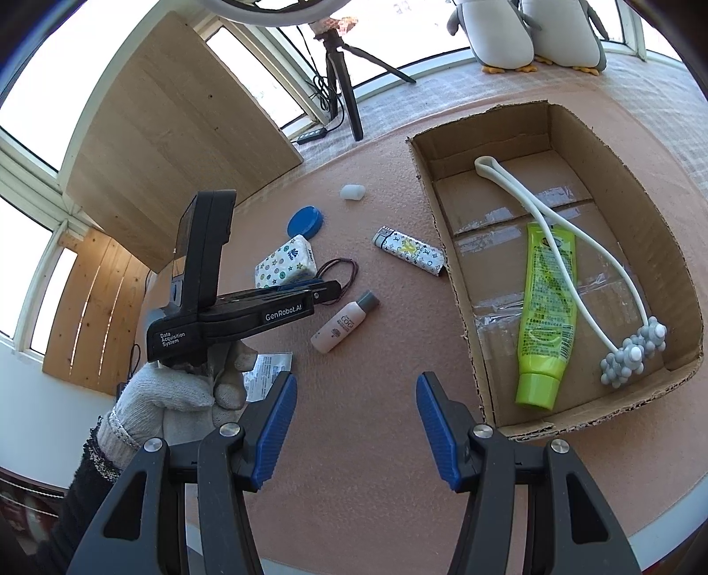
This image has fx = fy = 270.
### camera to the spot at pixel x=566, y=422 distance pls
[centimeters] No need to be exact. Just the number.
11

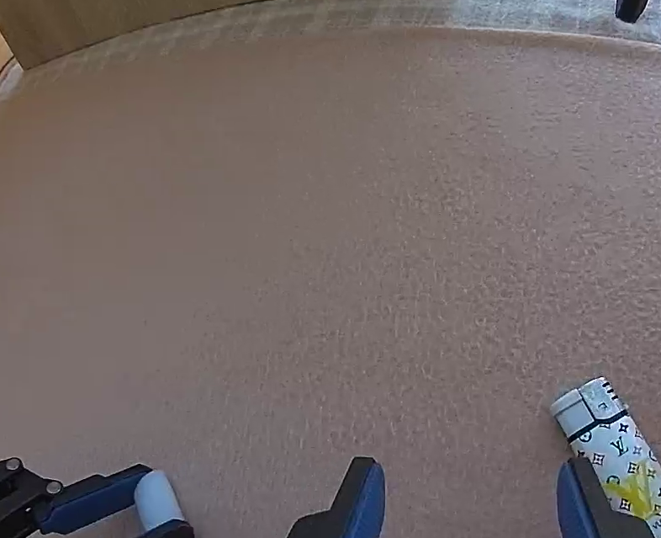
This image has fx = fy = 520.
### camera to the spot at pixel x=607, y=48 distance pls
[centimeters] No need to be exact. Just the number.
23

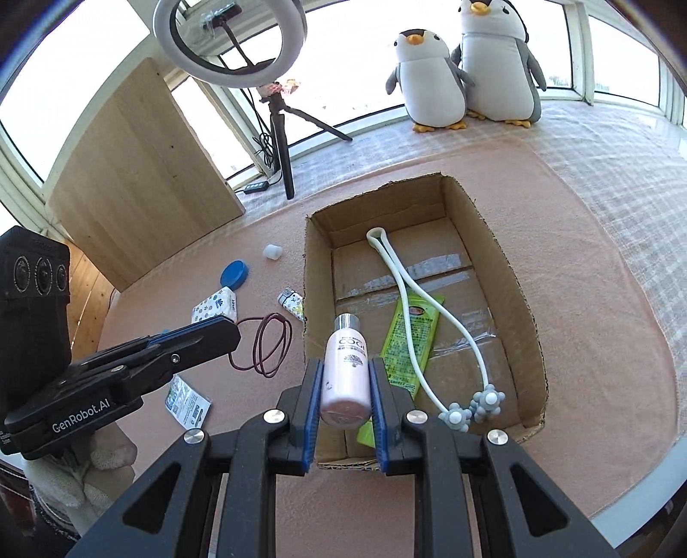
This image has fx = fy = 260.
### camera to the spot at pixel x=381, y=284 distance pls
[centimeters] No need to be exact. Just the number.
27

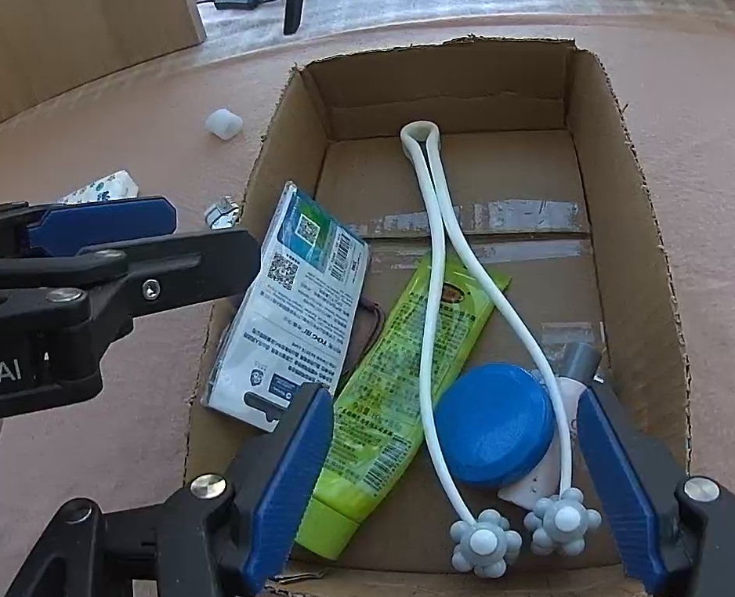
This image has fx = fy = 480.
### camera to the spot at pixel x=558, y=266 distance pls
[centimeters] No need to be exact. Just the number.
22

